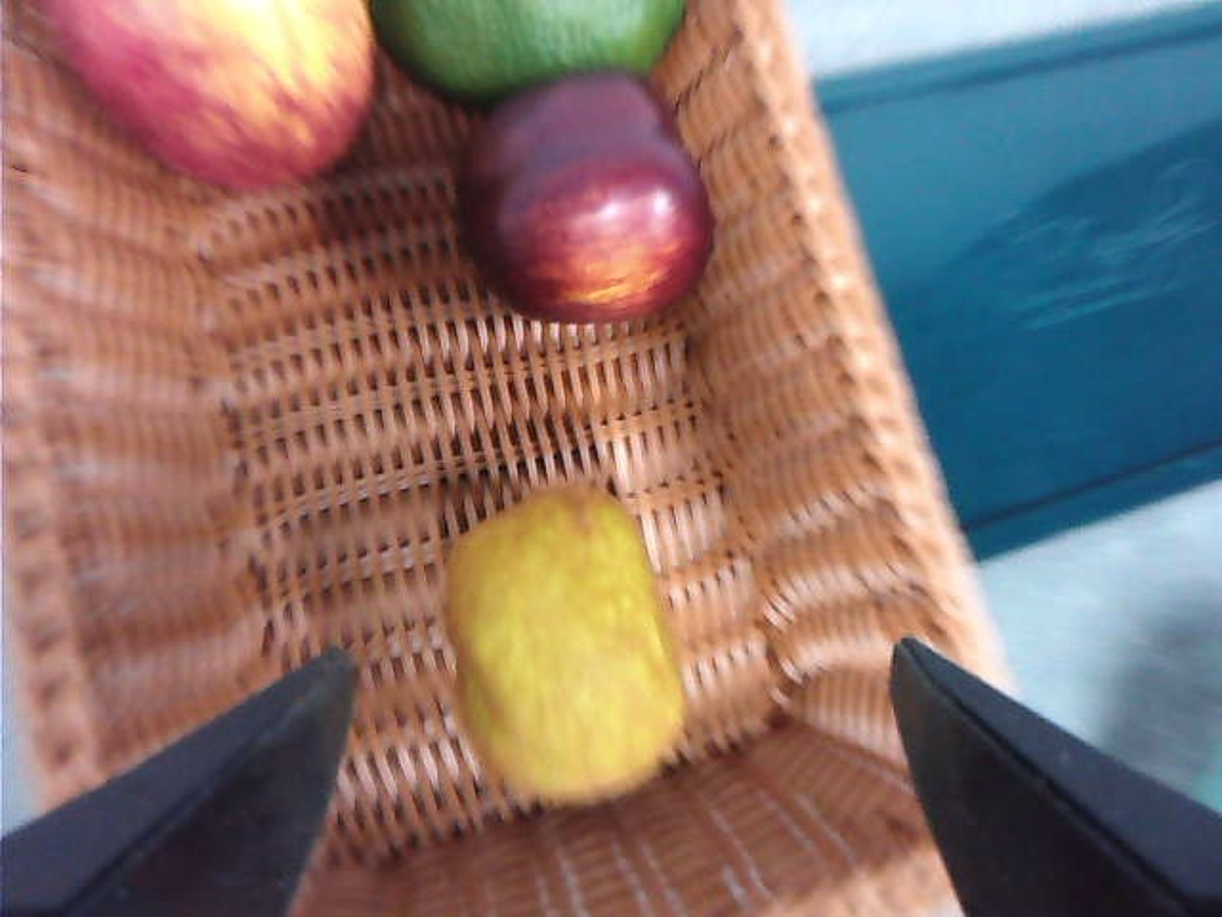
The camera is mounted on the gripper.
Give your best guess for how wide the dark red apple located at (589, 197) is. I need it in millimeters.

About 60mm

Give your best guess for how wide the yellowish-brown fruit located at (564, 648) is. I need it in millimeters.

About 48mm

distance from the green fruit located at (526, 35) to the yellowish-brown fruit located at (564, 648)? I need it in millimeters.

About 152mm

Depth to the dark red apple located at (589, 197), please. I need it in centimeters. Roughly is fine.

About 20cm

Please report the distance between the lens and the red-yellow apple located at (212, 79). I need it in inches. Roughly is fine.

About 8in

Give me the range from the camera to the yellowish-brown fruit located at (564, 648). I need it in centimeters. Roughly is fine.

About 19cm

